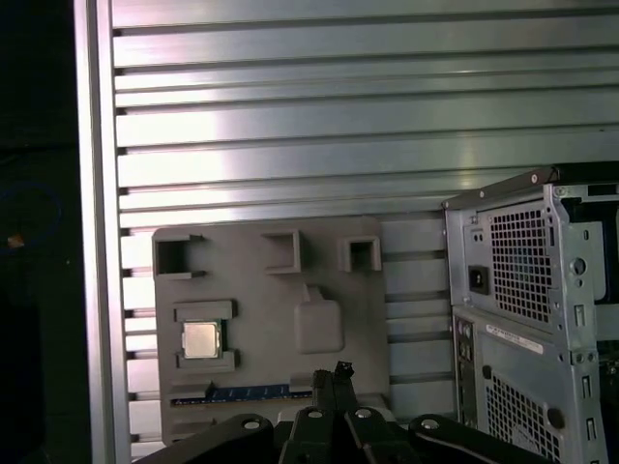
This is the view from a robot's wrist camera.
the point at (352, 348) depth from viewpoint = 0.37 m
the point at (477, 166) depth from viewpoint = 0.38 m
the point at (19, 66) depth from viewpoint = 1.25 m
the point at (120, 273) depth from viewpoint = 0.37 m
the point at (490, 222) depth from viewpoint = 0.31 m
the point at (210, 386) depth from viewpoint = 0.36 m
